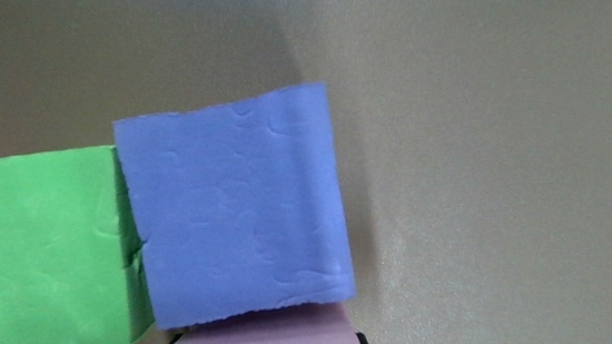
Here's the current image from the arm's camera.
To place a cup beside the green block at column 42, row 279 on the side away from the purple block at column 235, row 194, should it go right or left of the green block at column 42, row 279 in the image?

left

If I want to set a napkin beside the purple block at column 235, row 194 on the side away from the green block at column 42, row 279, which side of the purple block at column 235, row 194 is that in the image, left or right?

right

